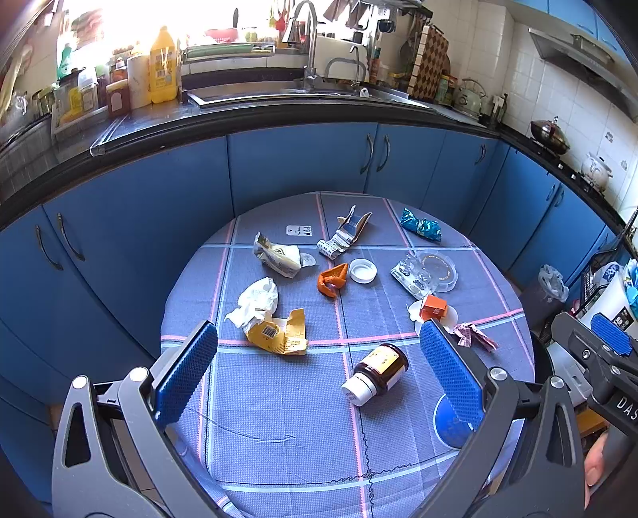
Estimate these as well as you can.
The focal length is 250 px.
distant one of pixel x=140, y=188, pixel x=163, y=231 ... pixel x=163, y=231
range to pixel x=398, y=449 (cm) ... 19.2
pixel x=453, y=172 depth (from camera) (cm) ... 90.6
closer to viewer pixel x=282, y=391 vs pixel x=169, y=416 ... pixel x=169, y=416
depth of pixel x=284, y=401 (cm) ... 22.6
